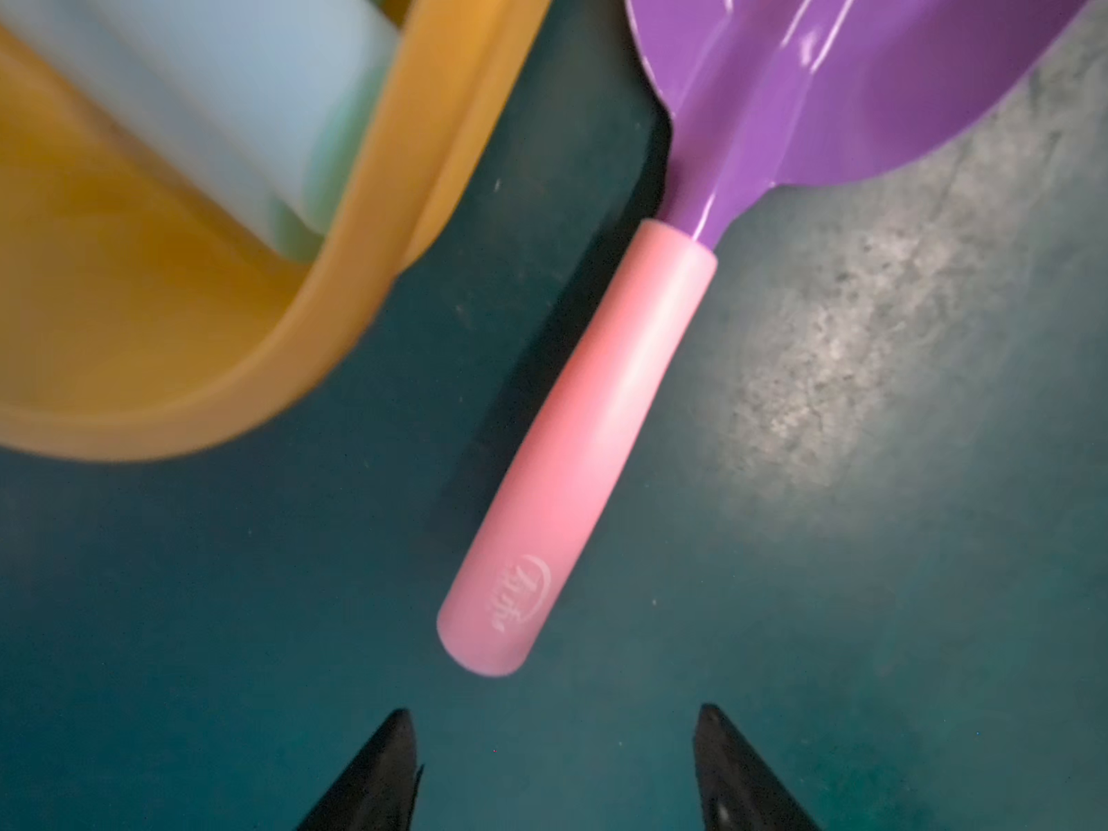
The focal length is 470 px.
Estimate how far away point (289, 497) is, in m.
0.14
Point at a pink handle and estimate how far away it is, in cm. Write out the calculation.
Location: (556, 489)
Edge pixels: (465, 666), (685, 235)
Span in pixels = sqrt((685 - 465)**2 + (666 - 235)**2) = 484 px
Physical span ~ 9.7 cm
Depth = focal length * physical span / span in pixels = 470 * 9.7 / 484 = 9.4 cm
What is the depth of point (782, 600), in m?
0.14
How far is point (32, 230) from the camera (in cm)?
8.0
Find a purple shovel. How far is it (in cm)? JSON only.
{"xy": [805, 91], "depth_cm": 8.1}
